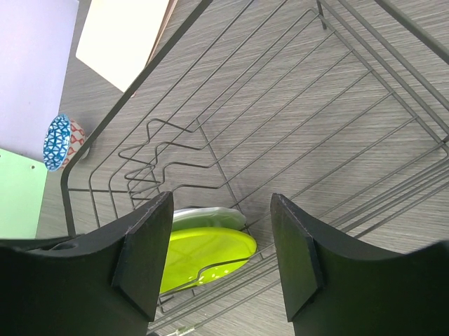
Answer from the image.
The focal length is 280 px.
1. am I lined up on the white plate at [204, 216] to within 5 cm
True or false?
False.
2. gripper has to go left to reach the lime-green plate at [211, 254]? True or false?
True.
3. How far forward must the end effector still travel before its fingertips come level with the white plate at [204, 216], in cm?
3.8 cm.
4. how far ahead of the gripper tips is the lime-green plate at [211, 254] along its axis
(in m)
0.026 m.
